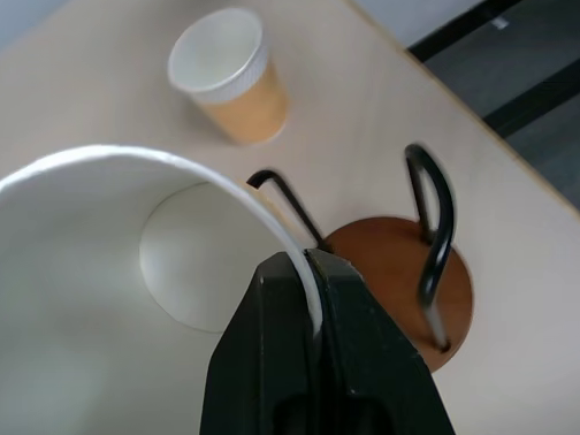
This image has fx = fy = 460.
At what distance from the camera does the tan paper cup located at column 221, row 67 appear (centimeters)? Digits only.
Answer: 31.6
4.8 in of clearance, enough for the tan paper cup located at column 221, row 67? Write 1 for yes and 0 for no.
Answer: 1
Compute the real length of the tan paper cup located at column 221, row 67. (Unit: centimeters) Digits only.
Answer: 10.0
